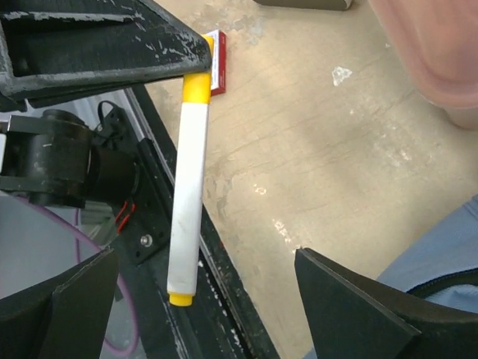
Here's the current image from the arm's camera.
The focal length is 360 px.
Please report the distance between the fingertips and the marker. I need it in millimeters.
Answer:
24
